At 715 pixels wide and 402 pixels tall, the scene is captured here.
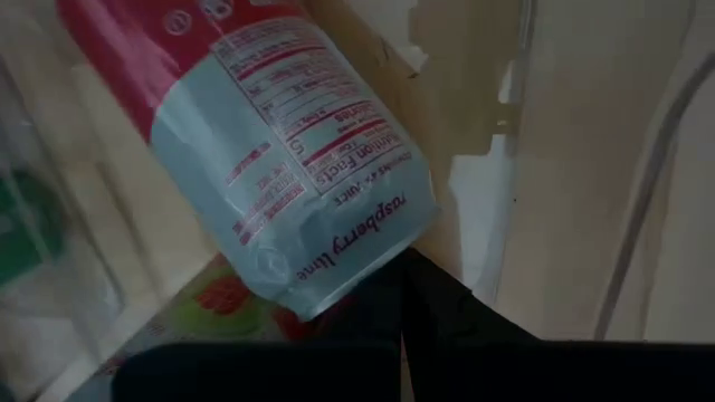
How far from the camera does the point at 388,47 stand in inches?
5.74

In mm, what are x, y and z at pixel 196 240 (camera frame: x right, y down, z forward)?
(-97, 21, 212)

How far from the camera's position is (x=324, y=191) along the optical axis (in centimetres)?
8.0

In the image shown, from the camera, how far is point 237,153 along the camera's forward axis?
0.268 ft

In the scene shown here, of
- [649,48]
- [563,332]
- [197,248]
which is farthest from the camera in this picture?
[197,248]

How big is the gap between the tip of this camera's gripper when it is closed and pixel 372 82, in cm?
8.3

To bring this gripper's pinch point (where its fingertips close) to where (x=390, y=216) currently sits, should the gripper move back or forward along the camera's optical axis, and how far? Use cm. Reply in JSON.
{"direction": "back", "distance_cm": 2.6}

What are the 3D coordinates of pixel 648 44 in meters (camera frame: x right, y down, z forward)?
(0.101, -0.056, 0.125)

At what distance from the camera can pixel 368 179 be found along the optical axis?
8.2 centimetres

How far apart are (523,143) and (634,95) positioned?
0.133 ft

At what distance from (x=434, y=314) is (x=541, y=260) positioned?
121 millimetres

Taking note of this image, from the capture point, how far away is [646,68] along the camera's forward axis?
0.128m

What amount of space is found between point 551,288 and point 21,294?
0.370 meters

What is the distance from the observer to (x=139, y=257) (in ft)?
0.755

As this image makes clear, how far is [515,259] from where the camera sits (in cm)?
16.9

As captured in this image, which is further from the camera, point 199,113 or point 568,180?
point 568,180

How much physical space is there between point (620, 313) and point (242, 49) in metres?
0.191

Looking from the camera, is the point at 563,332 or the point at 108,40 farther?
the point at 563,332

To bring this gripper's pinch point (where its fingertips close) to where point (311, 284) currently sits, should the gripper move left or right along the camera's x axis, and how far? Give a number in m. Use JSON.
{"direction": "left", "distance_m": 0.021}

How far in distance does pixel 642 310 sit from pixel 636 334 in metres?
0.014

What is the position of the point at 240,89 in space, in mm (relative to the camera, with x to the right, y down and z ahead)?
(-27, -26, 82)

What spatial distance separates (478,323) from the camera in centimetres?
6.3

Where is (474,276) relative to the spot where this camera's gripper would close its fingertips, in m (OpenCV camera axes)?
(0.046, 0.016, 0.068)

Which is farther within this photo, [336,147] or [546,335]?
[546,335]

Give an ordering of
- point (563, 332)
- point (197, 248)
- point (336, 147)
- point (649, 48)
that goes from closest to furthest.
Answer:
1. point (336, 147)
2. point (649, 48)
3. point (563, 332)
4. point (197, 248)

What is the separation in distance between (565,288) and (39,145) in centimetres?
29.9

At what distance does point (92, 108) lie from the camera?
0.632ft
